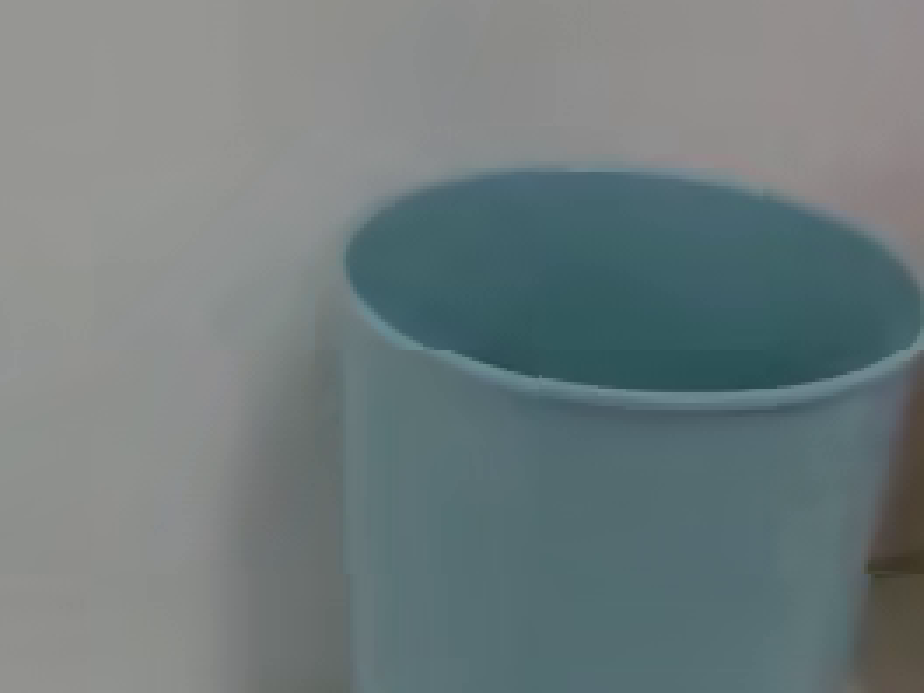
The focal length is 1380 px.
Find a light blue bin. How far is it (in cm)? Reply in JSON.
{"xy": [621, 579], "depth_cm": 33.5}
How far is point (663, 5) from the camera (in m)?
0.463
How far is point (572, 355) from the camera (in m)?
0.474
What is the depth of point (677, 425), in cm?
31.3
